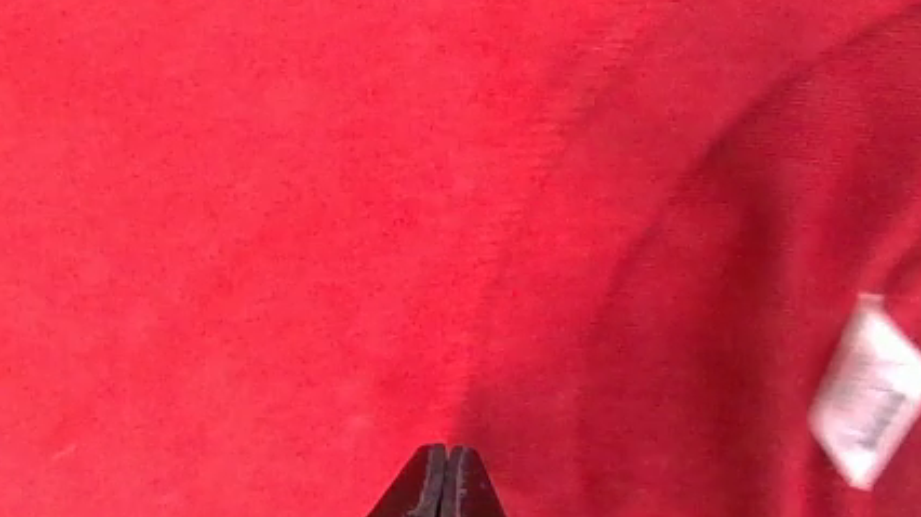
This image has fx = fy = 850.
will need to grip the pale neck label, how wide is it
Measure in mm. Just the number.
Answer:
17
